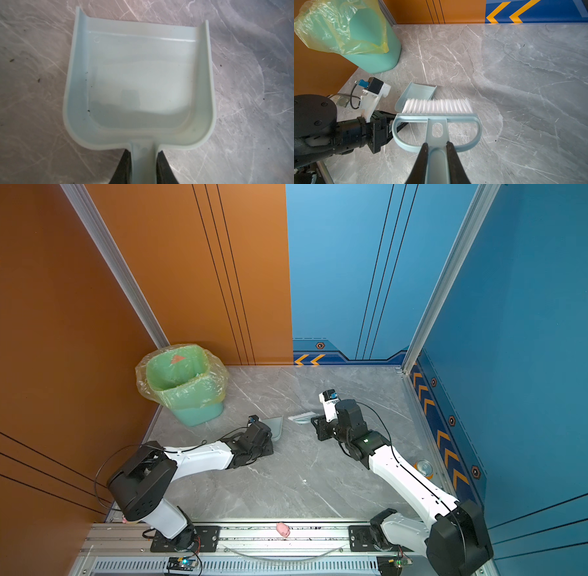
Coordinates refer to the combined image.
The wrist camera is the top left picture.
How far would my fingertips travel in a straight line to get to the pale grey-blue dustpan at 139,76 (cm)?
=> The Euclidean distance from the gripper fingertips to the pale grey-blue dustpan at 139,76 is 7.0 cm.
